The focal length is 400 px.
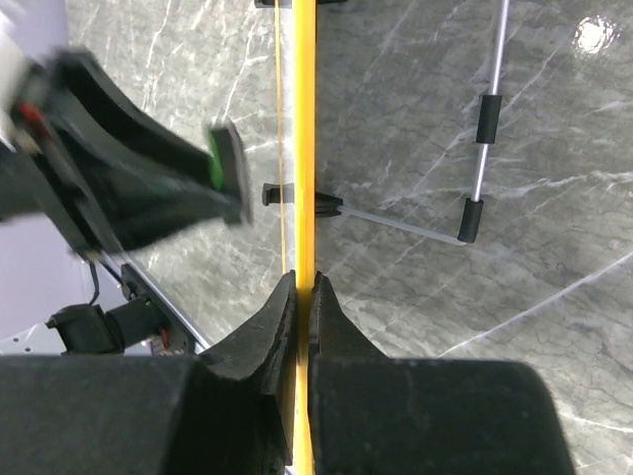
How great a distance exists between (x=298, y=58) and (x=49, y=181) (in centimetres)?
17.0

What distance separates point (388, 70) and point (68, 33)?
54.2cm

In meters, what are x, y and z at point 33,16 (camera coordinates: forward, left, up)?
(0.560, 0.399, 0.310)

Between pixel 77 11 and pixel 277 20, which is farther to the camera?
pixel 77 11

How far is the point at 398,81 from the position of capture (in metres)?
0.257

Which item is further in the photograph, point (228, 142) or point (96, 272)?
point (96, 272)

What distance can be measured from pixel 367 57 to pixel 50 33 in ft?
1.816

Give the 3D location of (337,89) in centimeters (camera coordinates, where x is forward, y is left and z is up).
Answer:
(29.0, -1.5, 10.8)

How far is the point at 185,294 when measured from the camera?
1.815ft

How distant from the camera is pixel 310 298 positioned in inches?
4.67

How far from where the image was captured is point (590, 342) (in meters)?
0.223

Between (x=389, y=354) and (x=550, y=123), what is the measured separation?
0.684 feet

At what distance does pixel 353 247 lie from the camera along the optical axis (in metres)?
0.323

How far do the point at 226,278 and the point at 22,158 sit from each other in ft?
0.951

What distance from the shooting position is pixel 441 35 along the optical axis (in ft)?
0.757

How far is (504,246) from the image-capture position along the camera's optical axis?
9.49 inches

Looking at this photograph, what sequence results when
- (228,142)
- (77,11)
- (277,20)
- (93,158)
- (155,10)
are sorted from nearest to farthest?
(93,158) → (228,142) → (277,20) → (155,10) → (77,11)

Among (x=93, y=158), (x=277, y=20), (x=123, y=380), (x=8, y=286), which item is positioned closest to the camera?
(x=123, y=380)

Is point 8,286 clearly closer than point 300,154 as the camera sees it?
No

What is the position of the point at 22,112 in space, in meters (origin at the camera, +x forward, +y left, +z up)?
(0.185, 0.136, 0.058)

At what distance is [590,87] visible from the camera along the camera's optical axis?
0.191m

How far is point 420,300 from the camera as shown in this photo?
0.294 metres

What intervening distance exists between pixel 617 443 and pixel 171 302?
1.744 feet
